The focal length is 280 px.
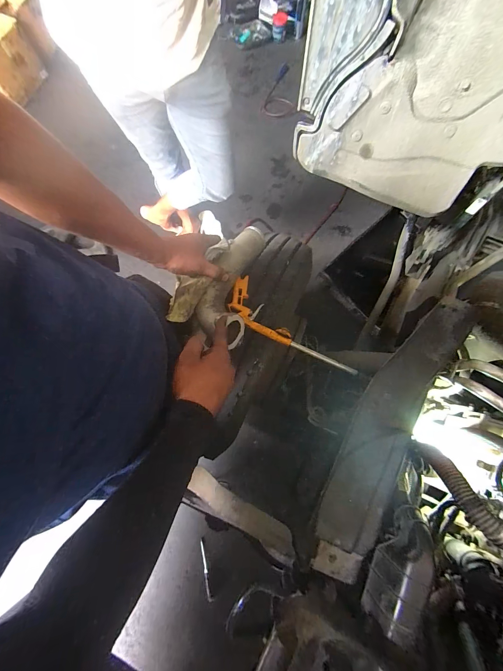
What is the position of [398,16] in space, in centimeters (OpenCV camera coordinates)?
(22.5, -49.0, 44.0)

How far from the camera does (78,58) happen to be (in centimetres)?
65.1

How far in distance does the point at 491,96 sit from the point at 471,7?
13.1 centimetres

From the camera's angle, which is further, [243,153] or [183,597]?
[243,153]

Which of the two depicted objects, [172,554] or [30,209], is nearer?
[30,209]

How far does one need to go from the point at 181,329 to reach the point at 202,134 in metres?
0.64

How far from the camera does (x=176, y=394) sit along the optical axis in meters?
0.38

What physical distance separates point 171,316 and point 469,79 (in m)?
0.65

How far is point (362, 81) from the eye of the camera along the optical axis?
20.06 inches

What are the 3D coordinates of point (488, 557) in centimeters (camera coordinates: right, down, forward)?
(46.4, 43.5, 56.4)

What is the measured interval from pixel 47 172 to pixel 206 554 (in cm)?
133.3

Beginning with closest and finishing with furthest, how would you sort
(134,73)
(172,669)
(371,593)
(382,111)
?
(371,593) < (382,111) < (134,73) < (172,669)

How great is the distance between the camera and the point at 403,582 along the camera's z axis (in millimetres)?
396

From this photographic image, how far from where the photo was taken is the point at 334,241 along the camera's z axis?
1.49 meters

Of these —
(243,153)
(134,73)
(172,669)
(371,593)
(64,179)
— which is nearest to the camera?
(64,179)

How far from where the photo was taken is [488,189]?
24.34 inches

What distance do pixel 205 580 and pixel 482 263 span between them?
1.44 m

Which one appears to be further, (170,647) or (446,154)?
(170,647)

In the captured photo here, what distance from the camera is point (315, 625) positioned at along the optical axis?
39.5 cm

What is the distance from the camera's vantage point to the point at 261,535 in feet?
1.55

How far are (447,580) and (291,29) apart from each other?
2.59 meters

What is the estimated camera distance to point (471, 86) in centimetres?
48.8

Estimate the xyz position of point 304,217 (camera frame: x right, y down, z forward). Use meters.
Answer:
(0.286, -0.634, 1.538)
